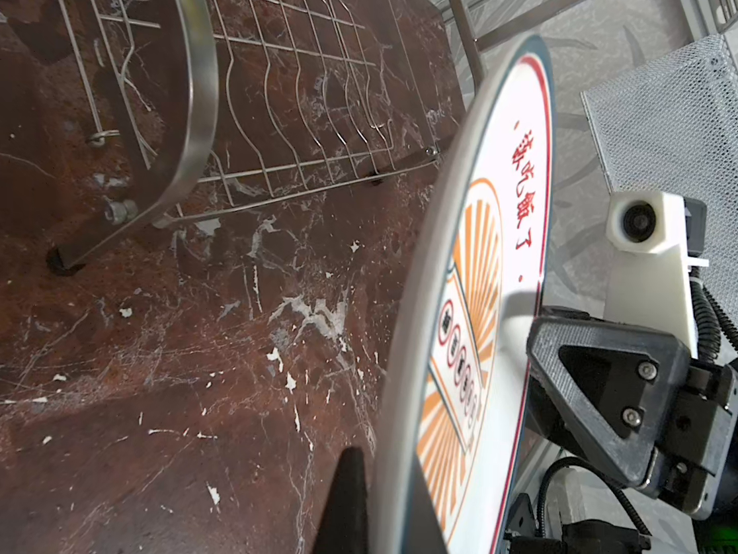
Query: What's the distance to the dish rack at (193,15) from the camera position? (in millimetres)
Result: 146 mm
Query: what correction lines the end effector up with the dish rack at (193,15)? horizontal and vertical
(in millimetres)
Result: Left by 63 mm, then up by 79 mm
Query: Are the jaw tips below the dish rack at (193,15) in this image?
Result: Yes
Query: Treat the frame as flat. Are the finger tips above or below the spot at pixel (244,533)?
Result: Above
